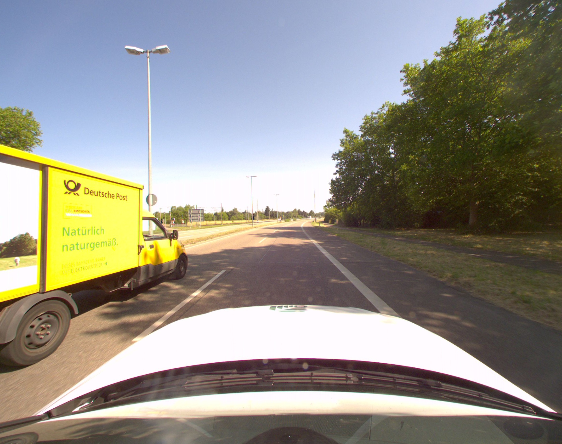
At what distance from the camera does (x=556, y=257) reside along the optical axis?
28.3 ft

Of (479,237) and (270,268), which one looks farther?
(479,237)

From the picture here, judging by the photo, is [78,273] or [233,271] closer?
[78,273]

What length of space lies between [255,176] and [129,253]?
42.7 metres

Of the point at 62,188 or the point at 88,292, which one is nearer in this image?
the point at 62,188

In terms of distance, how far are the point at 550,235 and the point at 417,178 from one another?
992 centimetres

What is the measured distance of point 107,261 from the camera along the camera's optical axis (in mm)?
3588

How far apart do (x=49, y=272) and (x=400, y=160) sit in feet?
78.6

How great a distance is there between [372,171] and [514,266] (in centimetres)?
2296

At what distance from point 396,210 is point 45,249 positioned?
3176 centimetres

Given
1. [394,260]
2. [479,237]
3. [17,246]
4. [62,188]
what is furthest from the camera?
[479,237]

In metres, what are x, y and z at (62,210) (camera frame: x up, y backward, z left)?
(0.14, -2.84, 2.61)

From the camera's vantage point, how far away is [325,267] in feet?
23.0

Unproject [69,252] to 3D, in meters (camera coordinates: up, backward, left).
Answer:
(-0.37, -2.94, 2.61)

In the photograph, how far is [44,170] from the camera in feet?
8.62

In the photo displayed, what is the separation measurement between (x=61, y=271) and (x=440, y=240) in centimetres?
1850

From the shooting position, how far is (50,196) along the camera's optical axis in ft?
8.88

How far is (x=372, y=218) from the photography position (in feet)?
123

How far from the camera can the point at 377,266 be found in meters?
7.19

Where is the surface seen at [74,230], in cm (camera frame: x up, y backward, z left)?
(-10, -302, 262)

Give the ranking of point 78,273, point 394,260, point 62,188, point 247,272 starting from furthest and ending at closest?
point 394,260 → point 247,272 → point 78,273 → point 62,188

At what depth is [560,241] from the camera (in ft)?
42.8

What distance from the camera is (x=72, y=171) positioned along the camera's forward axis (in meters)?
2.94
